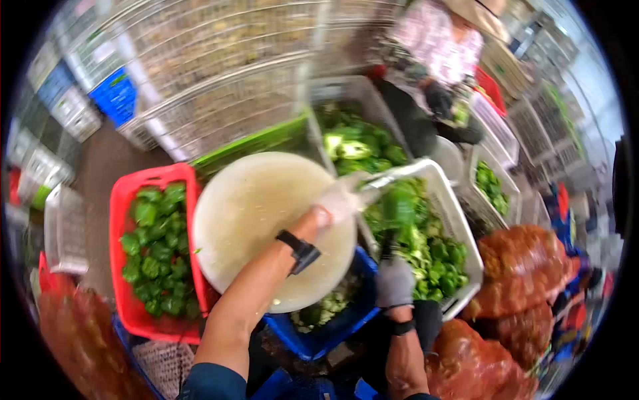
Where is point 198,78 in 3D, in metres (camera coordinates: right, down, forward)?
(-0.281, -0.256, 0.370)

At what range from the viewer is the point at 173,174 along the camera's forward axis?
564 millimetres

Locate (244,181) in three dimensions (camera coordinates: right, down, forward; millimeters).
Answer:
(-215, -17, 573)

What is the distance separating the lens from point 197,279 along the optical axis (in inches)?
18.70

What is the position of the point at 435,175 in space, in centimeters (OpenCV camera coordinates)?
(46.5, -4.7, 71.7)

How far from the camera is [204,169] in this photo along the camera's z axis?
691 millimetres

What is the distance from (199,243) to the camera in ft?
1.64

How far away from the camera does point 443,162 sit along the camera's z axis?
91.6 cm

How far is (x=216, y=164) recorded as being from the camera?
2.337ft

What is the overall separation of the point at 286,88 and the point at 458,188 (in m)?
0.90

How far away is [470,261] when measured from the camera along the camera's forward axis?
0.62 m

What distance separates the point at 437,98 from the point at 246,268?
2.218 ft

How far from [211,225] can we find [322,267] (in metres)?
0.33

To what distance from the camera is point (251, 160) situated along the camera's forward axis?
0.61 m

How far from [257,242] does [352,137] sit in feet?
1.57

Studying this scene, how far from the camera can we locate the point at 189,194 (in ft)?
1.82

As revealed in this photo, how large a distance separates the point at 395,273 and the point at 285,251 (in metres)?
0.25
